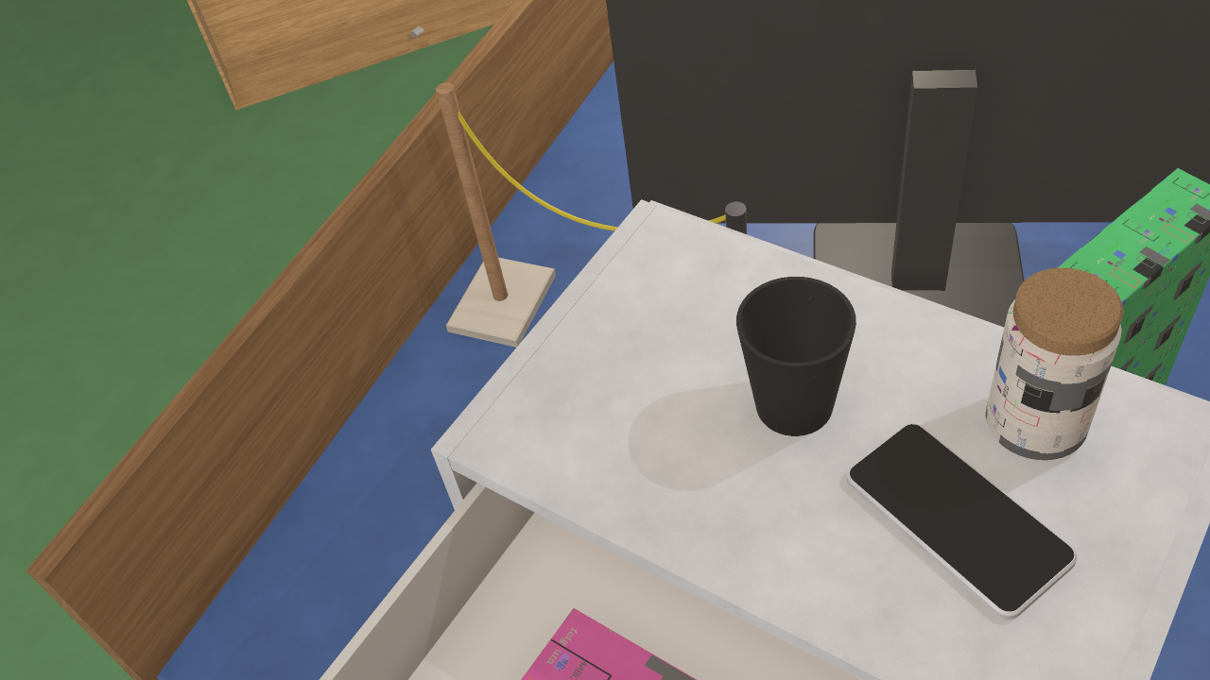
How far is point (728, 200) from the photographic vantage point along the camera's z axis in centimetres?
122.7

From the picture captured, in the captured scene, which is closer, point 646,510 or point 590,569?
point 646,510

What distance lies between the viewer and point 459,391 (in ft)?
4.122

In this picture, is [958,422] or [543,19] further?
[543,19]

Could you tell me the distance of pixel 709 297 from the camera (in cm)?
92.5

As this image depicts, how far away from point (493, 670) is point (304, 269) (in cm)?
43.4

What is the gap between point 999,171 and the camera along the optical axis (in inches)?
45.56

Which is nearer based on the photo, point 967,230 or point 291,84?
point 967,230

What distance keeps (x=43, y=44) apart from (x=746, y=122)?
236.2cm

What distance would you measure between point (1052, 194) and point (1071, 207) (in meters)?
0.028

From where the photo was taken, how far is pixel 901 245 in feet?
3.977

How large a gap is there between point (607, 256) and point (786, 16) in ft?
0.926

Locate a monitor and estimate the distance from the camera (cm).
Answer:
(913, 123), 109.0 cm

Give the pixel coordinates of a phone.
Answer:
[961, 520]

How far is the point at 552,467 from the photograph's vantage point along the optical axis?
0.838 meters

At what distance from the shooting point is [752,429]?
840 mm

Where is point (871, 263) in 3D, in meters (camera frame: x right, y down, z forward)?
(0.291, -0.083, 1.293)

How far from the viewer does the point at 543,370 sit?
89.6 cm

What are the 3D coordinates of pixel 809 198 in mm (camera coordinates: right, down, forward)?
(210, -145, 1212)
